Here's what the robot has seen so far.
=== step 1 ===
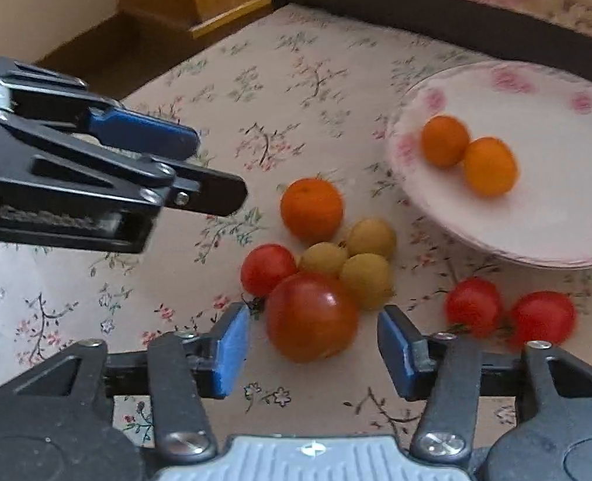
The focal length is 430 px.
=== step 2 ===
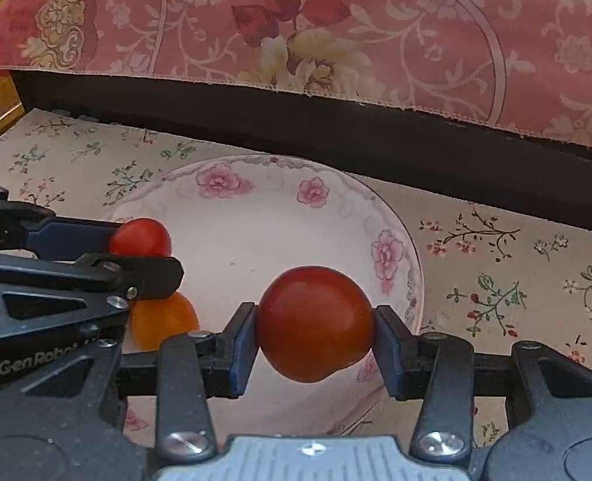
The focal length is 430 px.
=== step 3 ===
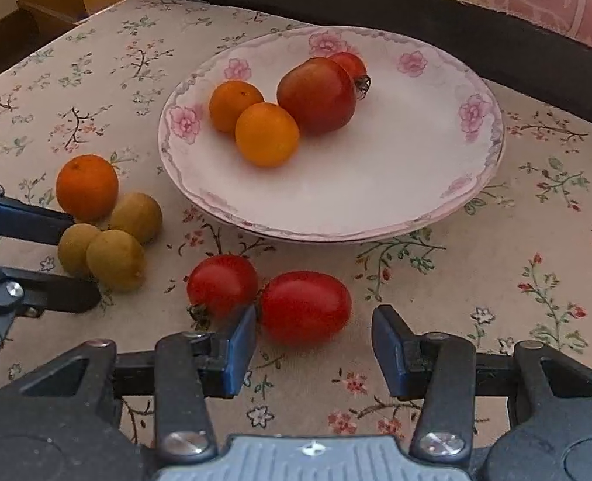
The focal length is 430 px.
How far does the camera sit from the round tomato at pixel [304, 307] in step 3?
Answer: Close to 14.0 cm.
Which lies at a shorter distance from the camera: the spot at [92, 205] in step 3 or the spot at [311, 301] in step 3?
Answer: The spot at [311, 301] in step 3, by the look of it.
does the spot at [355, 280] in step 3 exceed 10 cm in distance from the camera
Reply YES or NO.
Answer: YES
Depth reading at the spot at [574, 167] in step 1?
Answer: Around 23.8 cm.
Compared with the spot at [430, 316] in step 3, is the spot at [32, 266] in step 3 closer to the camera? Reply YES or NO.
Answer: NO
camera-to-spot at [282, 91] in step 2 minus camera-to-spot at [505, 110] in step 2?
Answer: The spot at [282, 91] in step 2 sits 5.4 cm further back.
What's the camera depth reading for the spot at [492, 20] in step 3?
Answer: Depth: 24.8 cm.
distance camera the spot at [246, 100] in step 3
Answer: I'd estimate 23.0 cm.
